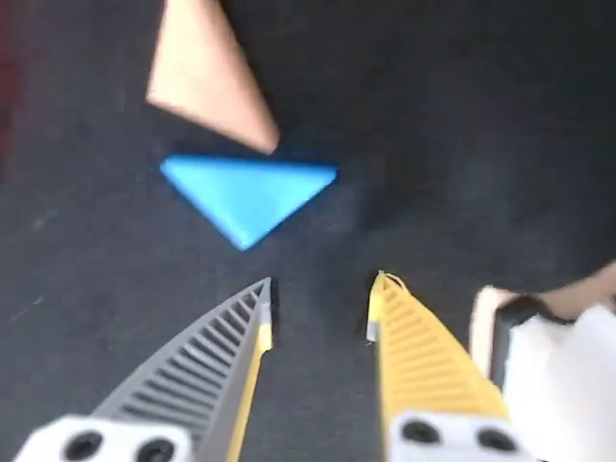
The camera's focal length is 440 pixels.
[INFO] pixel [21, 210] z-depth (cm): 13.8
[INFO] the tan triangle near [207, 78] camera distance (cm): 11.3
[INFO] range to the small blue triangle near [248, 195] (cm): 13.0
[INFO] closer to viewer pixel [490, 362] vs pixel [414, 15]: pixel [414, 15]
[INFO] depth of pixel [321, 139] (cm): 13.2
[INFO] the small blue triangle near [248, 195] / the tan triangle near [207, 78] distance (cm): 3.5
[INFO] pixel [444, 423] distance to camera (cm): 7.5
